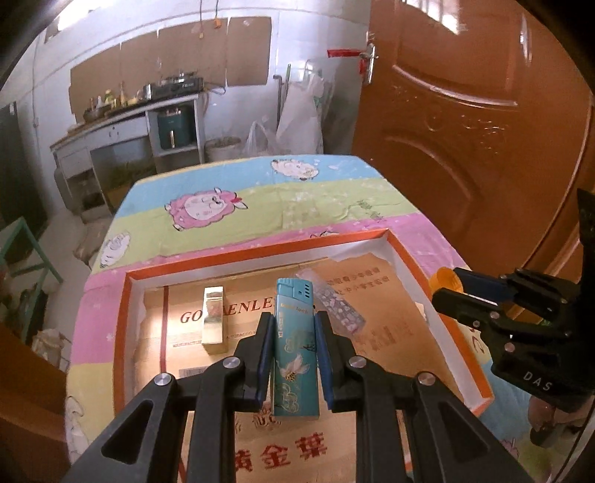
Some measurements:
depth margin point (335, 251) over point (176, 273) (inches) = 1.8
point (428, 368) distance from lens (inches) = 6.7
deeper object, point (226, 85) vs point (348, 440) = point (226, 85)
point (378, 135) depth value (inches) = 29.1
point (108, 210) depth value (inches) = 51.4
